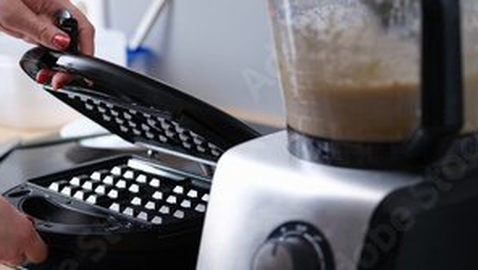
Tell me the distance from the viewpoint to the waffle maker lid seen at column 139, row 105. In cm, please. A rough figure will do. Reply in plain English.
From the viewpoint of this photo, the waffle maker lid seen at column 139, row 105 is 132 cm away.
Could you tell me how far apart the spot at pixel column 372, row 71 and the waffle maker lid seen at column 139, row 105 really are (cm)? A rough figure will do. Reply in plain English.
The actual distance between the spot at pixel column 372, row 71 and the waffle maker lid seen at column 139, row 105 is close to 26 cm.
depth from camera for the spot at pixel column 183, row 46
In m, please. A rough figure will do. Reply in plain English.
Looking through the camera, the spot at pixel column 183, row 46 is about 1.81 m away.
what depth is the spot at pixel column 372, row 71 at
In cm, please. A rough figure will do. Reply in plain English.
In camera coordinates, the spot at pixel column 372, row 71 has a depth of 112 cm.
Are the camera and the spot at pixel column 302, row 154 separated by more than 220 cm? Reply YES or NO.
NO.
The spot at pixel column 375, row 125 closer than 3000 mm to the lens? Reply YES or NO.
YES.
